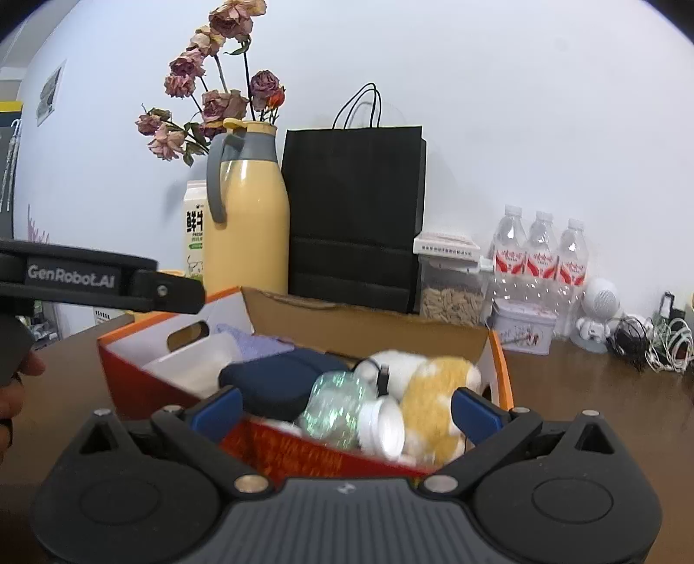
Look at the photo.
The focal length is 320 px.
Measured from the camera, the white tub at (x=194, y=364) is two hundred thirty millimetres away.
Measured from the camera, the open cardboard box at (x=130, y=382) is two hundred four millimetres away.
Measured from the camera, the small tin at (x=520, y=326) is four hundred thirty-eight millimetres away.
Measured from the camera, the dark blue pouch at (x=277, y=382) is two hundred thirty millimetres away.
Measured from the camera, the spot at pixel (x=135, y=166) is seven hundred sixty-five millimetres away.
